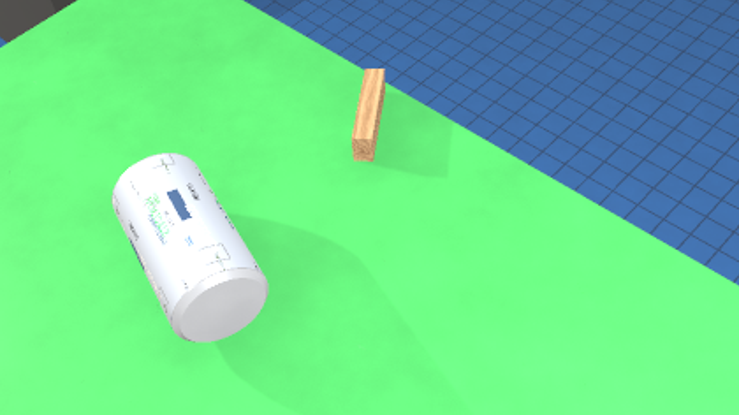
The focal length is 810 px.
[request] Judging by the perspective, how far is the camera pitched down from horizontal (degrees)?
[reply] 51
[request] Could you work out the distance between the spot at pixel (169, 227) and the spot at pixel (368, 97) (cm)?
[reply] 20.0
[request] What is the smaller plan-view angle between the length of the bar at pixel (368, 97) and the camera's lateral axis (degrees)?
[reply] 83
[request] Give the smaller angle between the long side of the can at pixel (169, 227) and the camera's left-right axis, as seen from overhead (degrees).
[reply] 60
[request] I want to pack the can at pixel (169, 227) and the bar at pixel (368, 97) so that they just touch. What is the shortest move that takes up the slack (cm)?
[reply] 11.0
